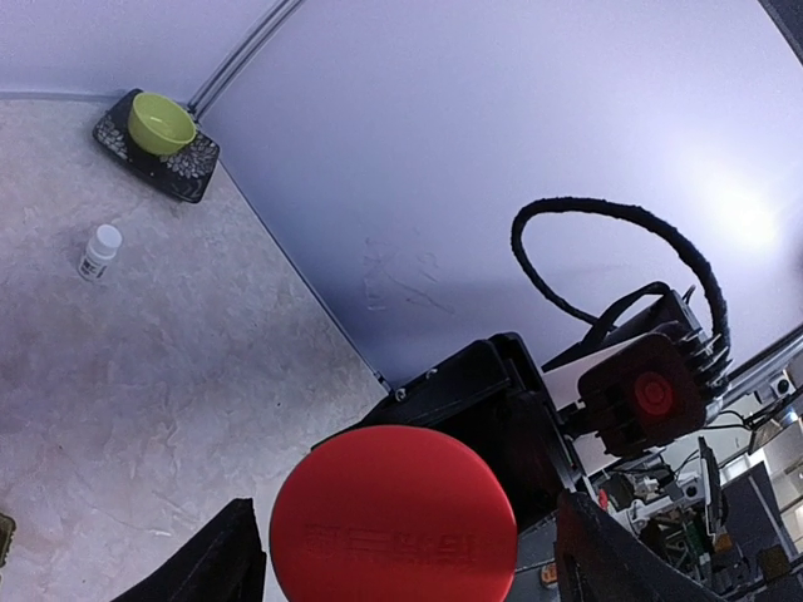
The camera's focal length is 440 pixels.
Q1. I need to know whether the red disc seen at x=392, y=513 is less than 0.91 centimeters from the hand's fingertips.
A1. No.

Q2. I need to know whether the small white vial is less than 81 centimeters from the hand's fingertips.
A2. Yes.

